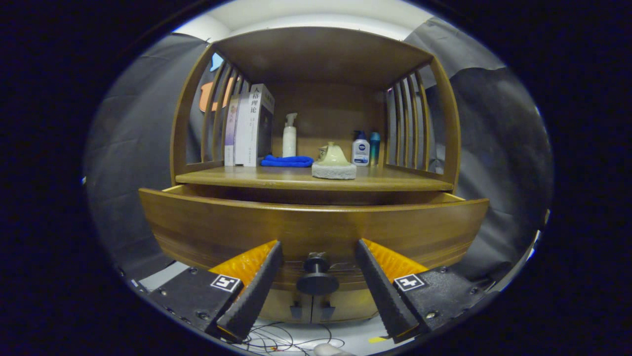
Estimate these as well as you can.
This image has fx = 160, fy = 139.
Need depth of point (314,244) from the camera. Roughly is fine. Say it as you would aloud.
Fourteen centimetres.
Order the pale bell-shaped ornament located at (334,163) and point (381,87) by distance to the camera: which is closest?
The pale bell-shaped ornament located at (334,163).
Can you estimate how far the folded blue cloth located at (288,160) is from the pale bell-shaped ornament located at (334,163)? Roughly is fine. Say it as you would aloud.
Twenty-one centimetres.
